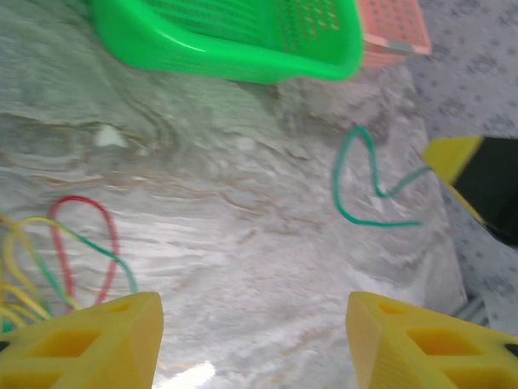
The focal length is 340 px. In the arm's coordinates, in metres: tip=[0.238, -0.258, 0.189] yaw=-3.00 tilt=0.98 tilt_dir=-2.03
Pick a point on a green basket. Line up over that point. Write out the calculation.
Green basket: at (261, 31)
Spot straight below the gripper: (88, 299)
Error right in the picture ≈ 0.140 m
Error up in the picture ≈ 0.287 m
Picture right, in the arm's axes = (cos(yaw), sin(yaw)) = (cos(-3.00), sin(-3.00)) = (-0.990, -0.141)
Picture up, in the arm's axes = (-sin(yaw), cos(yaw)) = (0.141, -0.990)
Move = error right × picture right + error up × picture up = 0.140 × (-0.990, -0.141) + 0.287 × (0.141, -0.990) = (-0.098, -0.304) m
Goal = tip + move = (0.238, -0.258) + (-0.098, -0.304) = (0.140, -0.562) m
Length of the move = √((-0.098)² + (-0.304)²) = 0.319 m
Lined up before moving (within 0.02 m)? 0.319 ≥ 0.02, so no
